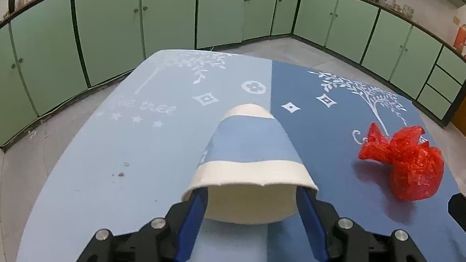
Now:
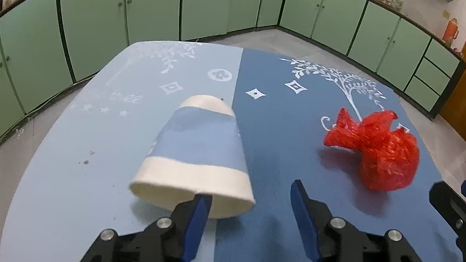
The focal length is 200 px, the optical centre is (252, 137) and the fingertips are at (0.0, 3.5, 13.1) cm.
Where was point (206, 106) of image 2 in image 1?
[255, 114]
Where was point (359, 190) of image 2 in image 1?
[389, 201]
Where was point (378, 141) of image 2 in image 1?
[409, 155]
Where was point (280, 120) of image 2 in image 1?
[317, 134]
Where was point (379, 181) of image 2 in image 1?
[409, 191]
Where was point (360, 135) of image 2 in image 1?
[390, 149]
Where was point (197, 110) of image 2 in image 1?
[246, 118]
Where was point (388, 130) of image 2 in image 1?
[416, 144]
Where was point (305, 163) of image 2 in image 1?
[342, 176]
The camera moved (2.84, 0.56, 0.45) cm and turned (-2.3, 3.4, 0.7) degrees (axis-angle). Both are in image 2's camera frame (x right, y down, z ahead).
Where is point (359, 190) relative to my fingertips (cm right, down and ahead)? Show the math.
Match in image 1: (389, 201)
Lens distortion: too large to triangulate
Estimated depth ≈ 16.4 cm
Right of the camera ≈ 10.0 cm
Down from the camera ≈ 5.1 cm
From the fingertips = (right, down, depth) - fingertips = (10.0, 5.1, 16.4) - (0.0, 3.5, 13.1) = (10.0, 1.6, 3.3) cm
Is that point where the fingertips would close? no
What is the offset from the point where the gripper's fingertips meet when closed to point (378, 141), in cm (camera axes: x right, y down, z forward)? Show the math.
Match in image 1: (409, 155)
Lens distortion: too large to triangulate
Estimated depth ≈ 14.7 cm
Right of the camera ≈ 10.8 cm
Down from the camera ≈ 0.4 cm
From the fingertips = (right, down, depth) - fingertips = (10.8, 0.4, 14.7) - (0.0, 3.5, 13.1) = (10.8, -3.1, 1.6) cm
Is that point where the fingertips would close? no
